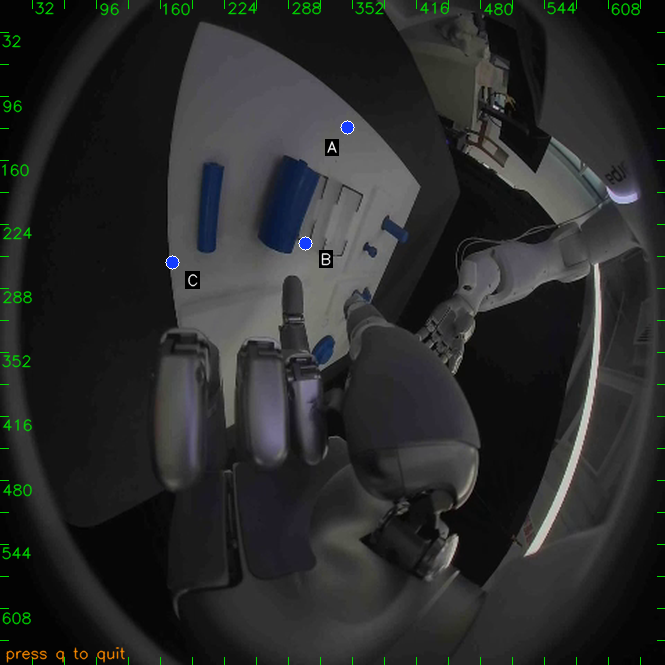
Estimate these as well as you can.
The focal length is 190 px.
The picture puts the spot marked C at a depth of 10.8 centimetres.
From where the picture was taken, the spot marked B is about 19.9 centimetres away.
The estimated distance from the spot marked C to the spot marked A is 18.9 centimetres.
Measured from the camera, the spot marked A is 14.6 centimetres away.
